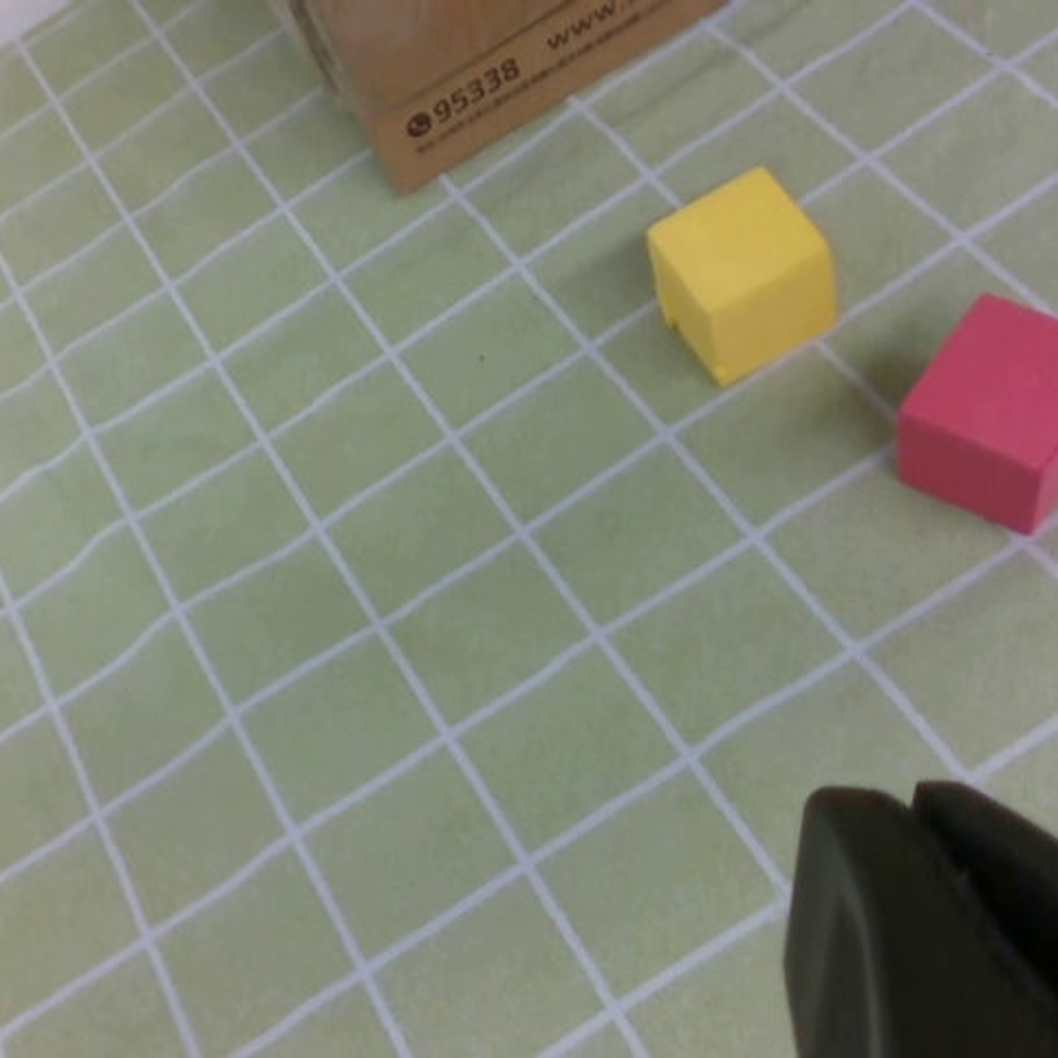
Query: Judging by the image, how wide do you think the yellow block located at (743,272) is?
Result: 4.9 cm.
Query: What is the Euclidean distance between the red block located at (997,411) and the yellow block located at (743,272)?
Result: 7.2 cm.
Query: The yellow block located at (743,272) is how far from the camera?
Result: 34.2 cm.
